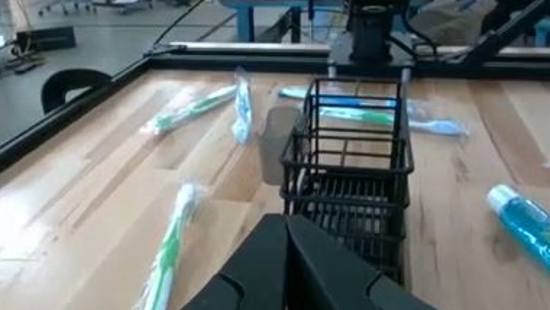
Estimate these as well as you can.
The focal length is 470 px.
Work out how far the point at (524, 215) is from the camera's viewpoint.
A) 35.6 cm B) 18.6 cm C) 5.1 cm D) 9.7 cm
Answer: A
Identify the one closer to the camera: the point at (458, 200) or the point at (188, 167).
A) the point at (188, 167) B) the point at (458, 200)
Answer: B
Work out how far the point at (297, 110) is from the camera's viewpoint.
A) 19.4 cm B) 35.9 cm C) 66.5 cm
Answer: B
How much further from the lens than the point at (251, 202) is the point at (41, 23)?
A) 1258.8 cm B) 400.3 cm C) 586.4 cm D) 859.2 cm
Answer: B
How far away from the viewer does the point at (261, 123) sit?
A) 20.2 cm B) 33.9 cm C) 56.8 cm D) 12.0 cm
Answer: C
